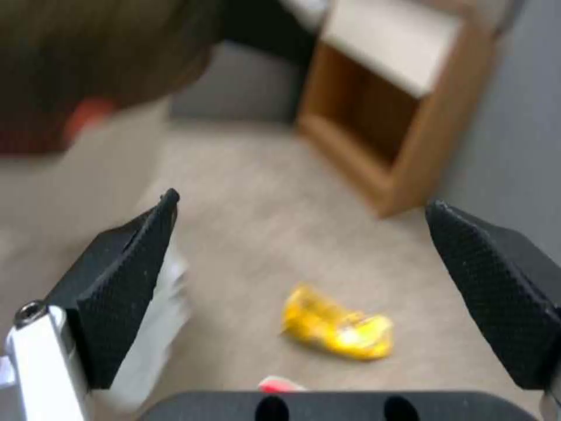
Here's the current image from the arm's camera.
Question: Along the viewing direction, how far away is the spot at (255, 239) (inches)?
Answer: approximately 20.5 inches

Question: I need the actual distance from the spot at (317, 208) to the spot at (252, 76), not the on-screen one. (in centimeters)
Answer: approximately 40.3 centimeters

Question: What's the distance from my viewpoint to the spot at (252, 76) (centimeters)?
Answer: approximately 87.4 centimeters

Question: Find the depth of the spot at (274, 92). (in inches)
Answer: approximately 37.8 inches

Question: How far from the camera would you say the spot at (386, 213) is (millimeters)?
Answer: approximately 777 millimeters

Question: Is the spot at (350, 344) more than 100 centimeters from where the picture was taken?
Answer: no

